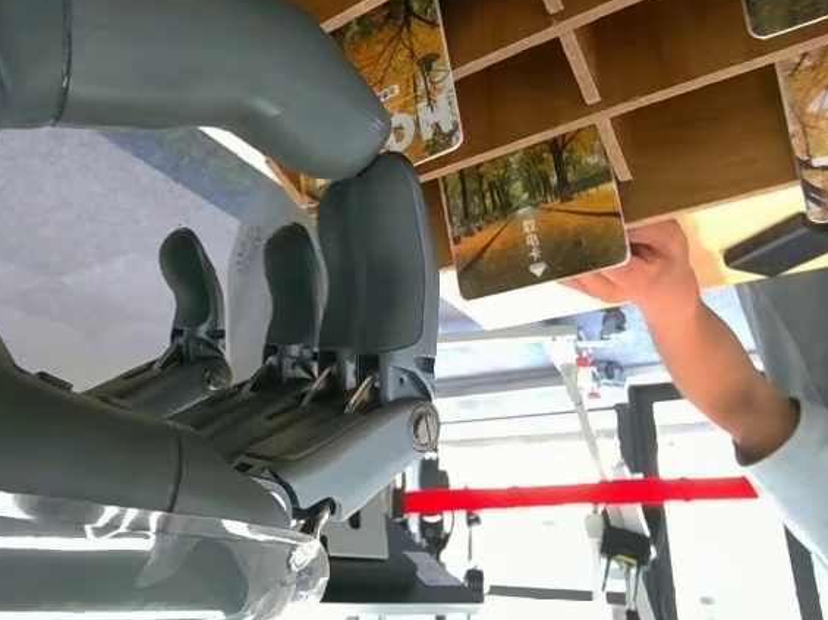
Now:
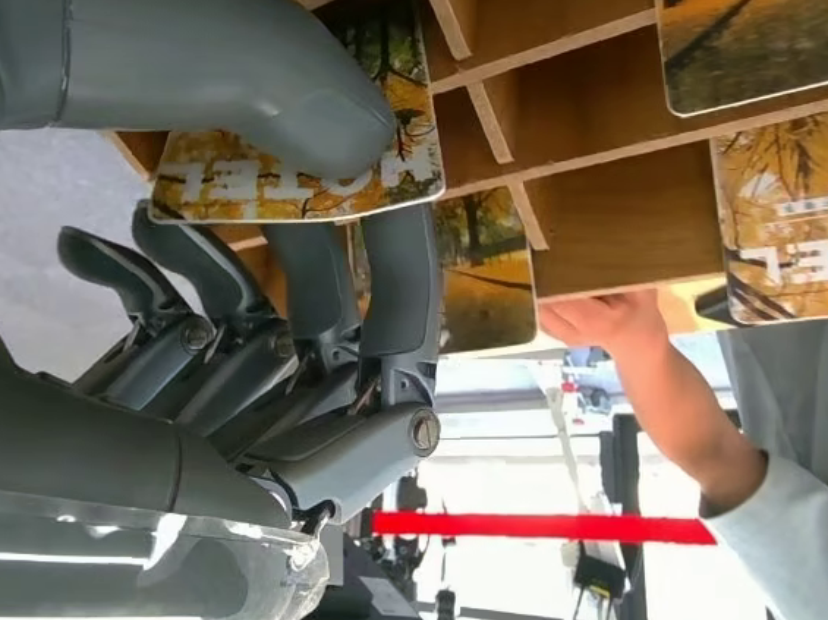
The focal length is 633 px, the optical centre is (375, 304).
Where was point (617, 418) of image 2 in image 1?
[632, 389]
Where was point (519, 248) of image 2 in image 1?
[605, 181]
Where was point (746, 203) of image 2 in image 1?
[814, 117]
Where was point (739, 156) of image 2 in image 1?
[804, 76]
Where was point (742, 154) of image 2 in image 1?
[807, 74]
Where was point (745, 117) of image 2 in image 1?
[818, 37]
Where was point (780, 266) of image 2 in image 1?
out of view
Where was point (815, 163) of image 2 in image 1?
out of view
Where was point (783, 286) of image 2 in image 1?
out of view
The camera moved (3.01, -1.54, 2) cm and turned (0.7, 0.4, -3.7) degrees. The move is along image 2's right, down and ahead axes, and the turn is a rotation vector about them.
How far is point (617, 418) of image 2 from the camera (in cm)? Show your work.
Match in image 1: (632, 389)
Lens distortion: small
Corrected for the turn = (632, 389) rotated by (-0.7, -0.4, 3.7) degrees = (621, 413)
Parallax in y = 413 - 418 = -5 px, too small to triangulate
Estimated depth ≈ 346.1 cm
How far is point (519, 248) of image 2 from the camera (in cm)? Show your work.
Match in image 1: (605, 181)
Lens distortion: small
Corrected for the turn = (605, 181) rotated by (-0.7, -0.4, 3.7) degrees = (607, 204)
Parallax in x = 607 - 519 = 88 px
Pixels from centre = 607 - 375 = 232 px
Depth = (focal length * move right - pixels from centre * move ahead) / parallax = (633 * 3.01 - 232 * 2) / 88 = (1905.33 - 464) / 88 = 1441.33 / 88 = 16.4 cm
